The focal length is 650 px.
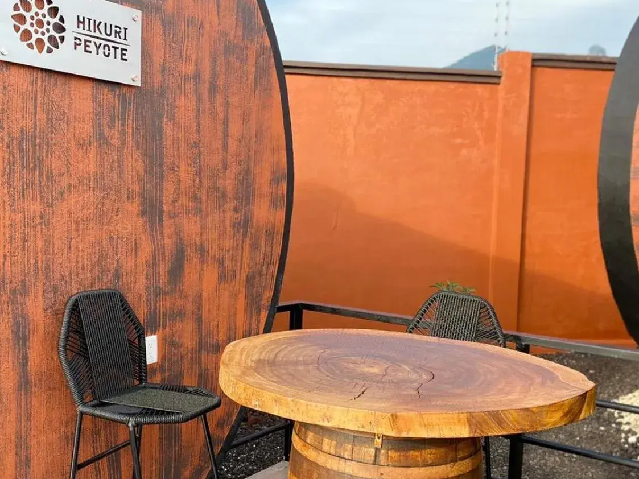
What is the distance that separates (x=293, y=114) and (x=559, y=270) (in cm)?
270

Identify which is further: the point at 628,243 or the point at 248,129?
the point at 628,243

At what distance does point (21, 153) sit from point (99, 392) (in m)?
0.75

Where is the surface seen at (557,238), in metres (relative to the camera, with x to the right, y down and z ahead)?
(2.10, -0.01, 5.67)

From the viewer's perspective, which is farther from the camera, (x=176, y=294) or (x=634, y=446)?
(x=634, y=446)

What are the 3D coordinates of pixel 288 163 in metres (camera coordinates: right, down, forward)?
(-0.14, -0.33, 2.87)

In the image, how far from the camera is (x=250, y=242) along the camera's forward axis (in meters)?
2.69

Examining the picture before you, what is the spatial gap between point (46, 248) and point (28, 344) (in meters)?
0.29

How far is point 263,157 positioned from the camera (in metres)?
2.73

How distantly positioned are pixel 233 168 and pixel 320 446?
1.41 meters

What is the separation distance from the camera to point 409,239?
5.58 meters

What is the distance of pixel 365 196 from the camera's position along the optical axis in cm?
552

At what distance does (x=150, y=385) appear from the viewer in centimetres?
212

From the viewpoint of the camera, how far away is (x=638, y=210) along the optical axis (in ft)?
11.1

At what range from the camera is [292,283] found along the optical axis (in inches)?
215

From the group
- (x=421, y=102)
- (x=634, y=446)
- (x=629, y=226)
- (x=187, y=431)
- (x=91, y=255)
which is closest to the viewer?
(x=91, y=255)

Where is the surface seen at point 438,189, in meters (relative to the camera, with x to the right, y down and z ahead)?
(1.04, -0.43, 5.60)

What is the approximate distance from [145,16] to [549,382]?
1.72m

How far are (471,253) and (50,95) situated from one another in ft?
14.2

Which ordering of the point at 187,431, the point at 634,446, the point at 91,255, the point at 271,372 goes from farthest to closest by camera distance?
the point at 634,446
the point at 187,431
the point at 91,255
the point at 271,372

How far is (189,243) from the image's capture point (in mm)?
2416

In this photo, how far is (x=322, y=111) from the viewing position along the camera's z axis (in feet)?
17.9
